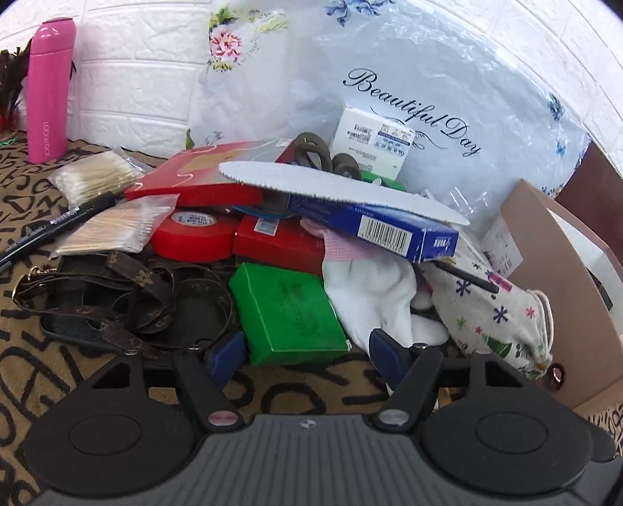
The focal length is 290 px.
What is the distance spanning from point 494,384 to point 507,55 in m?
0.34

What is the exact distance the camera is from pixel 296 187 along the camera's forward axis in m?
0.16

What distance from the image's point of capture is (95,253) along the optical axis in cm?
14.8

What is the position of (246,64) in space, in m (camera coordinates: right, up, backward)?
(-0.064, 0.209, -0.247)

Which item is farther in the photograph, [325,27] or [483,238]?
[483,238]

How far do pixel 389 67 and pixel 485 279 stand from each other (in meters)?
0.22

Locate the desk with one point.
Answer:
(50, 373)

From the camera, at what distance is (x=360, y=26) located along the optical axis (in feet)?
0.68

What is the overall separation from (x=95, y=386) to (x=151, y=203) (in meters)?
0.16

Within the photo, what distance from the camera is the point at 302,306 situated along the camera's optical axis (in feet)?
0.60

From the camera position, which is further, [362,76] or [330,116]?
[330,116]

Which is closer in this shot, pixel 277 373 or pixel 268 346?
pixel 268 346

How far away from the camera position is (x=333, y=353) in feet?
0.57

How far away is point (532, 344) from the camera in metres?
0.15

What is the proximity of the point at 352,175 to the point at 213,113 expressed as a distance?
185 millimetres

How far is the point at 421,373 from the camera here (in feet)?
0.26

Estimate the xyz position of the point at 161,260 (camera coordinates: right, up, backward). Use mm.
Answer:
(-99, 2, -179)

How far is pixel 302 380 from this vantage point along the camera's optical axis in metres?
0.17

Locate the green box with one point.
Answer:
[288,311]
